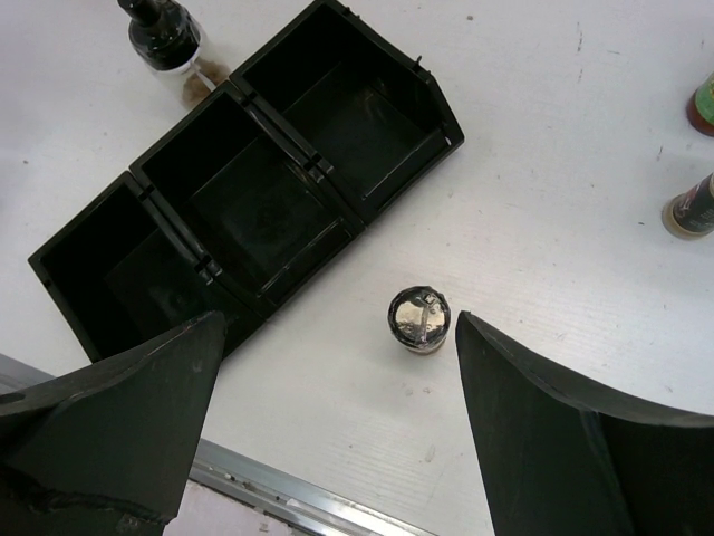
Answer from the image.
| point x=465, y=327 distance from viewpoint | 0.141 meters. |
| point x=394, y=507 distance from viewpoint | 0.360 meters. |
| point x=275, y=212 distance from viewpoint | 0.437 meters. |
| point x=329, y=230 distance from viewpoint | 0.378 meters. |
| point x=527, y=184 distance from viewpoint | 0.401 meters. |
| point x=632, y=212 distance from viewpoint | 0.380 meters. |
